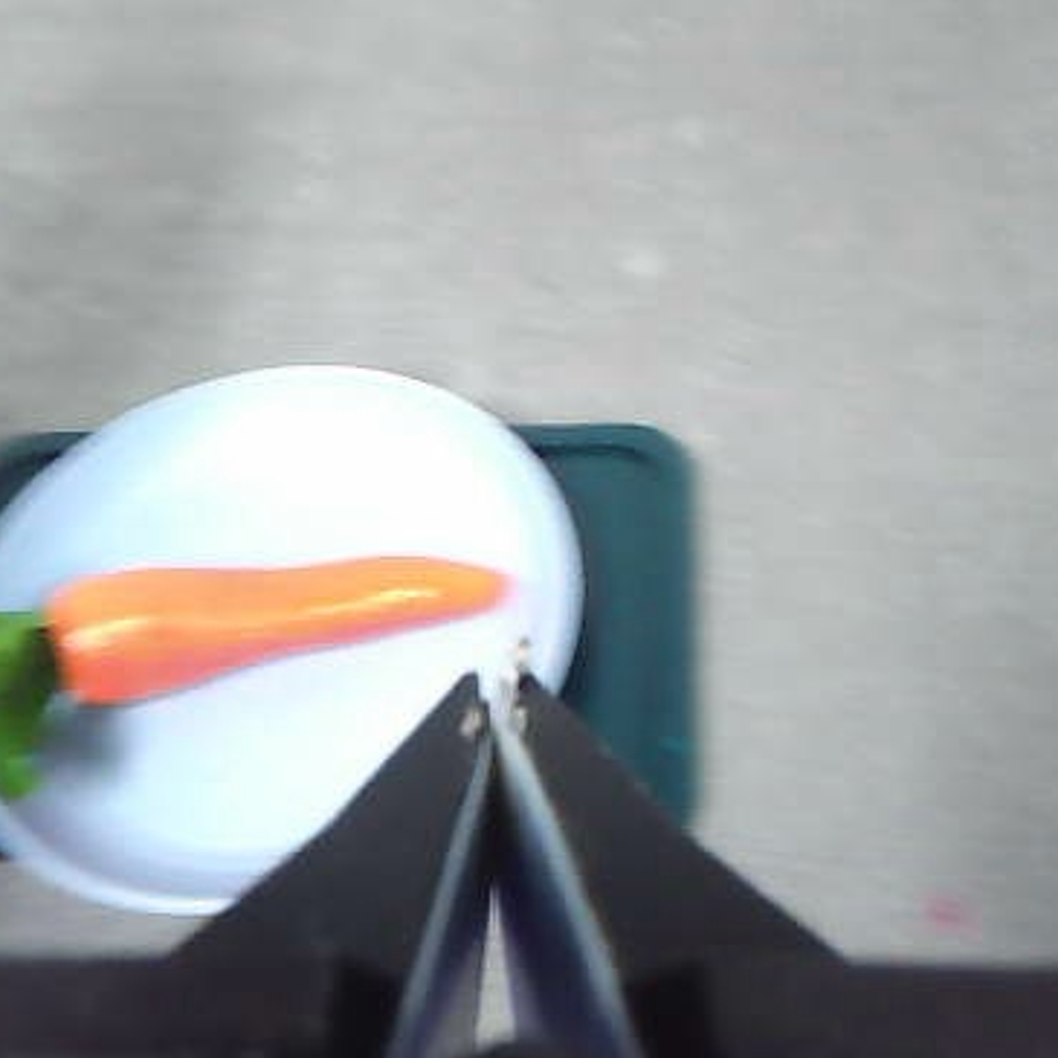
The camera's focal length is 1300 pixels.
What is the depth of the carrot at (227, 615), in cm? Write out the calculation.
Physical size ≈ 12.7 cm
Endpoints: (55, 650), (475, 565)
Size in pixels = √((475 - 55)² + (650 - 565)²) = 429 px
Distance from the camera = focal length · physical size / size in pixels = 1300 · 12.7 / 429 = 38.5 cm
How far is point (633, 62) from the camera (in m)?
0.59
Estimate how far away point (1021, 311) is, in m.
0.47
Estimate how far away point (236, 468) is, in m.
0.45
